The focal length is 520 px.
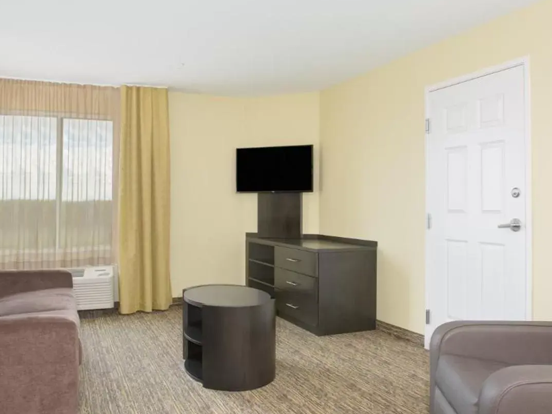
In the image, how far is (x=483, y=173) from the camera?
3.59 m

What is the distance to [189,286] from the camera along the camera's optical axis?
232 inches

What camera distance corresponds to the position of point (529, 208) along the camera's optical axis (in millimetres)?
3242

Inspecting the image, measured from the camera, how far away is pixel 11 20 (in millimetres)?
3687

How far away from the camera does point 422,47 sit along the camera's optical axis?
13.8ft

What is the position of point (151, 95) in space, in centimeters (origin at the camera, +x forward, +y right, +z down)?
(557, -128, -114)

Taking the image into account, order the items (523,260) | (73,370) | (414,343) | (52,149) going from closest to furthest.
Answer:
(73,370) < (523,260) < (414,343) < (52,149)

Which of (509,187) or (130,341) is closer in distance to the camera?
(509,187)

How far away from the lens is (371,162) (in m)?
4.92

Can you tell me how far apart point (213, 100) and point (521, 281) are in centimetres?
392

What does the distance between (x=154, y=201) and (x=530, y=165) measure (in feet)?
12.1

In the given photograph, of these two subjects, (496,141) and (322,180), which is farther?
(322,180)

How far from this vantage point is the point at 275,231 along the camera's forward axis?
5.92m

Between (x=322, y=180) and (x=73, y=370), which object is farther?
(x=322, y=180)

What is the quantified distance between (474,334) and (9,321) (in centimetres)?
203

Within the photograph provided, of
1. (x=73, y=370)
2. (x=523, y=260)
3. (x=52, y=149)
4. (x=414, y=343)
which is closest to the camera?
(x=73, y=370)

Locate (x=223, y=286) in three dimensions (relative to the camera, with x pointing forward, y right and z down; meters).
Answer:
(3.92, -0.39, 0.60)

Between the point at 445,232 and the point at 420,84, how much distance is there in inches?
48.3

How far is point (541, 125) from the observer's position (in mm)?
3182

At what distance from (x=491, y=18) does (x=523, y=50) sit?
357mm

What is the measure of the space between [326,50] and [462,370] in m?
3.04

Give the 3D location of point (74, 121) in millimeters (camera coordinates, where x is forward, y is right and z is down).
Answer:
(5433, -2008, -837)

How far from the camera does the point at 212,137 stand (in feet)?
19.6
